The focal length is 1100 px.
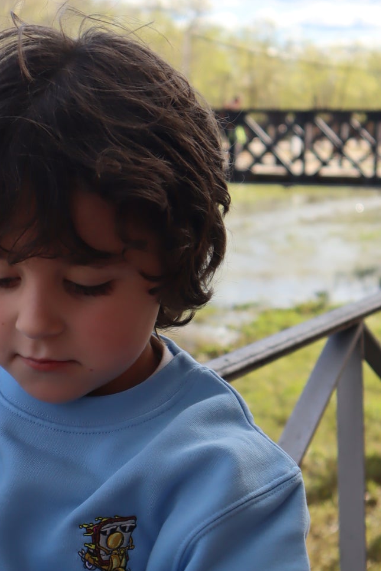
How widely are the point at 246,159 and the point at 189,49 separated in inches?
704

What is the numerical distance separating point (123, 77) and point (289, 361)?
9467mm

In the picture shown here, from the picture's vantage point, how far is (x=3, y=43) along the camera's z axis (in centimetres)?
105

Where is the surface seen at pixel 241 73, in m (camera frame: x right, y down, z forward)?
(3.58, -15.08, 78.45)

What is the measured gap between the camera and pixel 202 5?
2755 inches

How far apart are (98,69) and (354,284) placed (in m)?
17.7

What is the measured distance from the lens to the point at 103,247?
91cm

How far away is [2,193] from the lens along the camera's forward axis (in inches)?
35.1

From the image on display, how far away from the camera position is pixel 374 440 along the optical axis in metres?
6.81

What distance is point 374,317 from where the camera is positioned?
12692mm

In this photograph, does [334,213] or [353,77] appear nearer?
[334,213]

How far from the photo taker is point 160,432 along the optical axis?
930 millimetres

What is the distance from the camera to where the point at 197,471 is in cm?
90

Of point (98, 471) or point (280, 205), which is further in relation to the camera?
point (280, 205)

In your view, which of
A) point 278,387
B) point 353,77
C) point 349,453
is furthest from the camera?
point 353,77

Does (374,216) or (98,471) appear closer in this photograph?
(98,471)

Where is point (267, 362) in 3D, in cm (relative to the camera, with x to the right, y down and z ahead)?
(11, 11, 153)

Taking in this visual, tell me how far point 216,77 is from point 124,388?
246ft

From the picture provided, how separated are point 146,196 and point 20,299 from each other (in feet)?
0.44

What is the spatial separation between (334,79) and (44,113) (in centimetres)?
7882

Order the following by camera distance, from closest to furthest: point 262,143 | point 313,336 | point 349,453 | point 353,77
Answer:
point 313,336
point 349,453
point 262,143
point 353,77

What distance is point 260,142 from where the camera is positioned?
31.0 meters

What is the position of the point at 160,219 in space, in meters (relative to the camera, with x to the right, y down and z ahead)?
(-0.03, -0.06, 0.95)
